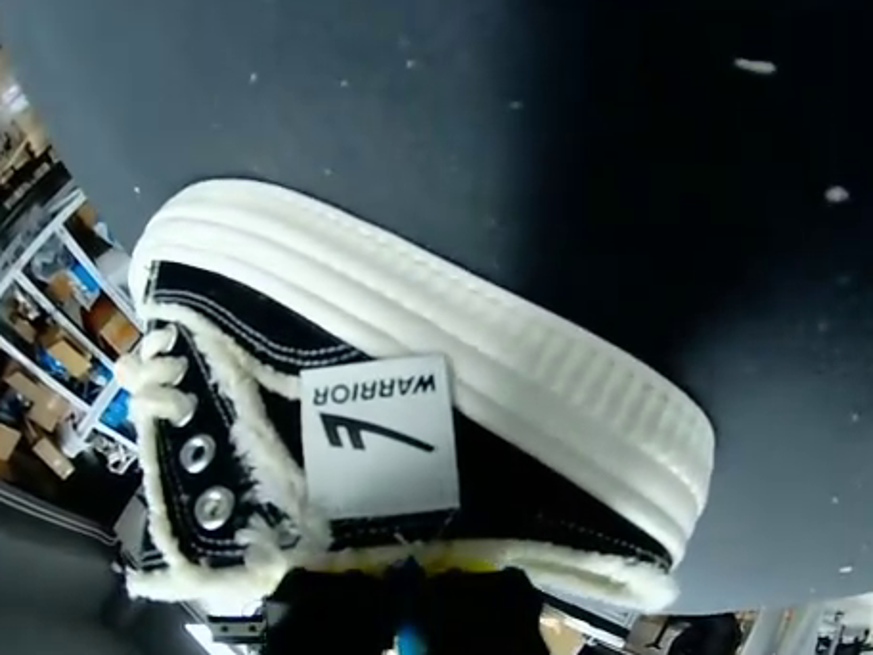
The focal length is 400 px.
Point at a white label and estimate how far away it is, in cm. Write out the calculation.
Location: (376, 418)
Edge pixels: (371, 362), (386, 517)
Span in the image = sqrt((386 - 371)**2 + (517 - 362)**2) = 156 px
Actual span ~ 3.5 cm
Distance = focal length * actual span / span in the image = 400 * 3.5 / 156 = 9.0 cm
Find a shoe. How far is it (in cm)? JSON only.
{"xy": [261, 284], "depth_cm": 10.9}
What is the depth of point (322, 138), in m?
0.089
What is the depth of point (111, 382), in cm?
245.4
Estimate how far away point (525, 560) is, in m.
0.078
